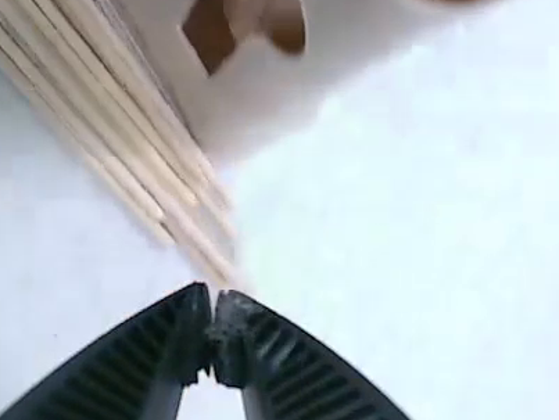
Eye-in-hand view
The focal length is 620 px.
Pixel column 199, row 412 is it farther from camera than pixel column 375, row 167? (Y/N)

N

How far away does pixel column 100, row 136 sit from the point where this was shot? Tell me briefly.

The depth is 244 mm.

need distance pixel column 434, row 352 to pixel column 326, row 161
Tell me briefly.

I'd say 99 mm.

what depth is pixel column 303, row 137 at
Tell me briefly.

I'd say 277 mm.

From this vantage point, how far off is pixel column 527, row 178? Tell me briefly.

About 315 mm.

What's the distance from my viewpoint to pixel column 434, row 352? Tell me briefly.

Roughly 286 mm.

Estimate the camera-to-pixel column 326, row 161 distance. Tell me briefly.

The camera is 280 mm from pixel column 326, row 161.

